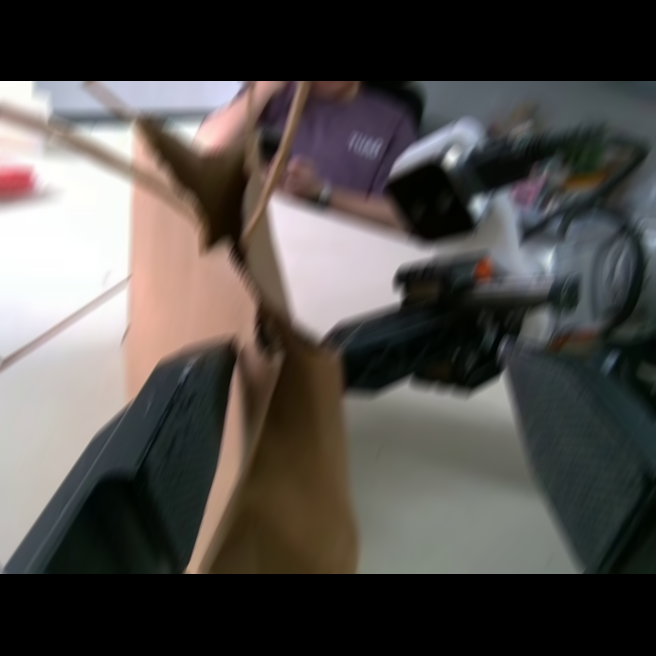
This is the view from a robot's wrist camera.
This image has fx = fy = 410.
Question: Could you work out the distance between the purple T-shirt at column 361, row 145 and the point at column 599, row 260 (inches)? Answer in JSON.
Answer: {"estimate_in": 32.4}

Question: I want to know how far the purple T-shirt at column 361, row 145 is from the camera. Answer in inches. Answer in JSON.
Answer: {"estimate_in": 37.5}

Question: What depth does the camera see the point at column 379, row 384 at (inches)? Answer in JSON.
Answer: {"estimate_in": 6.3}

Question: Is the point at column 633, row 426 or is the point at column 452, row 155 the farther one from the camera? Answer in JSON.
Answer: {"estimate": "point at column 452, row 155"}

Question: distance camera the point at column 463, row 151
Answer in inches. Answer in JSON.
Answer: {"estimate_in": 7.1}

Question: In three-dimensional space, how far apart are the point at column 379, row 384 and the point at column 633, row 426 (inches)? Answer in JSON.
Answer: {"estimate_in": 4.1}

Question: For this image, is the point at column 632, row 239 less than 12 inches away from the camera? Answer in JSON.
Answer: {"estimate": true}

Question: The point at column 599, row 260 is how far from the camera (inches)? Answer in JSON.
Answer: {"estimate_in": 9.3}

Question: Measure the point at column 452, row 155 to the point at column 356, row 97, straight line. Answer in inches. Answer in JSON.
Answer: {"estimate_in": 37.1}

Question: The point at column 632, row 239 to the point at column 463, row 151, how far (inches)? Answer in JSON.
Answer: {"estimate_in": 5.2}

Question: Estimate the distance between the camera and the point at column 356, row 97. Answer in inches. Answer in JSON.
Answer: {"estimate_in": 38.6}

